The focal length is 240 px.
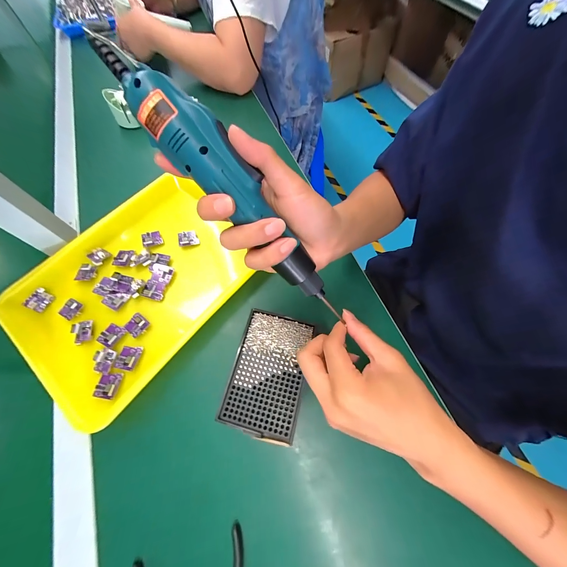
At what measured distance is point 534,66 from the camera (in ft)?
0.579

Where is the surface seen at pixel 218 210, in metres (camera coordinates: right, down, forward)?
(-0.047, -0.053, 0.176)

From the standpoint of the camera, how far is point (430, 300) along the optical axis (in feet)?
1.213

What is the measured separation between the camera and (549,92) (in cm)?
17.2

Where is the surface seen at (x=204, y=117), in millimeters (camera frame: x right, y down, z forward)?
(-54, -112, 165)

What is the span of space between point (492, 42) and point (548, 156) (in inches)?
4.11

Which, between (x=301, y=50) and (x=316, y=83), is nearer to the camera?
(x=301, y=50)

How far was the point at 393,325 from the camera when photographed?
12.83 inches

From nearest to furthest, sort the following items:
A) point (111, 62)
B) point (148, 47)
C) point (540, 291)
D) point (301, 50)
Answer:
point (111, 62)
point (540, 291)
point (148, 47)
point (301, 50)

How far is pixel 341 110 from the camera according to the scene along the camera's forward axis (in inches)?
59.17

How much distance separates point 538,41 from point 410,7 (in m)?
1.850

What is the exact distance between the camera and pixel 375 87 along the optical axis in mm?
1671

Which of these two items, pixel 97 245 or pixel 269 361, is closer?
pixel 269 361

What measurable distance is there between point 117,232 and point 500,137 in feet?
1.578

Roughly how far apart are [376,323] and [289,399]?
6.10 inches

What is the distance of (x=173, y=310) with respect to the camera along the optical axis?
33.6 cm

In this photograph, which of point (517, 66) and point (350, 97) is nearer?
point (517, 66)

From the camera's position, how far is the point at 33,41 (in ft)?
4.480

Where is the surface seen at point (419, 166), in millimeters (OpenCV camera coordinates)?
(156, -135, 281)

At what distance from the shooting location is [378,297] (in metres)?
0.346

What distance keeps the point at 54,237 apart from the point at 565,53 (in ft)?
1.841

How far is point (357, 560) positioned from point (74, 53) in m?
1.424

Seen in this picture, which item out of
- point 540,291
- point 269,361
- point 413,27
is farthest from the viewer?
point 413,27
